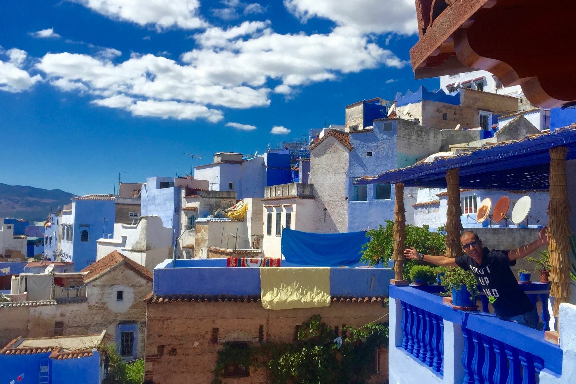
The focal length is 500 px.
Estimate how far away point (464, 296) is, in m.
5.090
